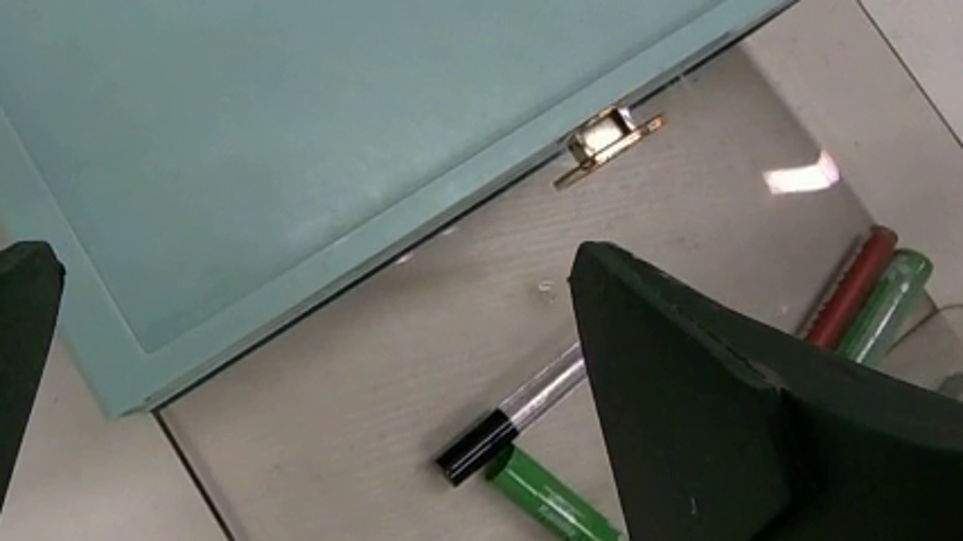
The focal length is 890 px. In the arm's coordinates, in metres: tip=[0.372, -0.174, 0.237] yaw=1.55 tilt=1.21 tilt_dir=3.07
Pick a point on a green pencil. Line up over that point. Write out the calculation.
Green pencil: pixel (882, 305)
Going straight down, the gripper lands at: (301, 321)
Offset right in the image ≈ 0.267 m
Offset up in the image ≈ 0.031 m
Image right, in the arm's axes = (cos(yaw), sin(yaw)) = (cos(1.55), sin(1.55)) = (0.021, 1.000)
Image up, in the arm's axes = (-sin(yaw), cos(yaw)) = (-1.000, 0.021)
Move = offset right × image right + offset up × image up = 0.267 × (0.021, 1.000) + 0.031 × (-1.000, 0.021) = (-0.025, 0.268) m
New position = tip + move = (0.372, -0.174) + (-0.025, 0.268) = (0.347, 0.094) m
Length of the move = √((-0.025)² + 0.268²) = 0.269 m
Lined up already (within 0.02 m)? 0.269 ≥ 0.02, so no
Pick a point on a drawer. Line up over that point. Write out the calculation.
Drawer: pixel (312, 472)
Going straight down, the gripper lands at: (301, 321)
Offset right in the image ≈ 0.015 m
Offset up in the image ≈ -0.038 m
Image right, in the arm's axes = (cos(yaw), sin(yaw)) = (cos(1.55), sin(1.55)) = (0.021, 1.000)
Image up, in the arm's axes = (-sin(yaw), cos(yaw)) = (-1.000, 0.021)
Move = offset right × image right + offset up × image up = 0.015 × (0.021, 1.000) + (-0.038) × (-1.000, 0.021) = (0.038, 0.014) m
New position = tip + move = (0.372, -0.174) + (0.038, 0.014) = (0.410, -0.160) m
Length of the move = √(0.038² + 0.014²) = 0.040 m
Lined up already (within 0.02 m)? 0.040 ≥ 0.02, so no
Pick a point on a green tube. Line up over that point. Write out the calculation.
Green tube: pixel (555, 510)
Going straight down, the gripper lands at: (301, 321)
Offset right in the image ≈ 0.110 m
Offset up in the image ≈ -0.053 m
Image right, in the arm's axes = (cos(yaw), sin(yaw)) = (cos(1.55), sin(1.55)) = (0.021, 1.000)
Image up, in the arm's axes = (-sin(yaw), cos(yaw)) = (-1.000, 0.021)
Move = offset right × image right + offset up × image up = 0.110 × (0.021, 1.000) + (-0.053) × (-1.000, 0.021) = (0.055, 0.109) m
New position = tip + move = (0.372, -0.174) + (0.055, 0.109) = (0.427, -0.065) m
Length of the move = √(0.055² + 0.109²) = 0.122 m
Lined up already (within 0.02 m)? 0.122 ≥ 0.02, so no
